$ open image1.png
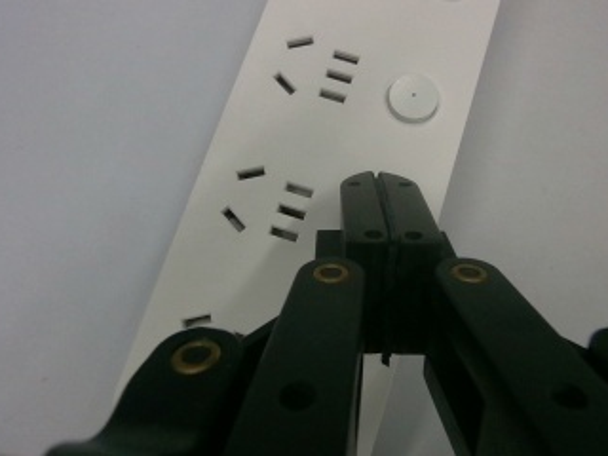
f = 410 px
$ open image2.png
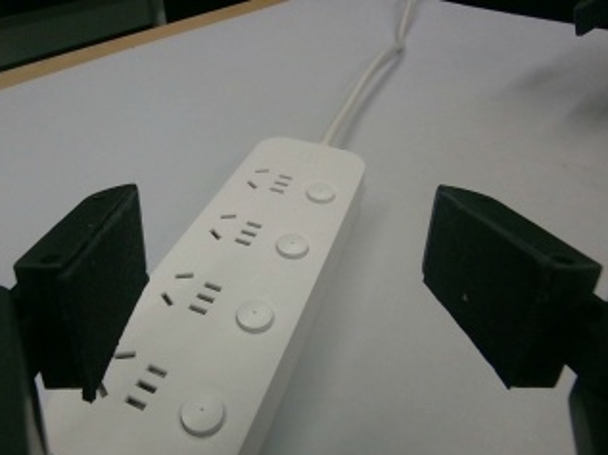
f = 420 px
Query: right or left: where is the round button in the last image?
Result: Left
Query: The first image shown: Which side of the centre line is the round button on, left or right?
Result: Right
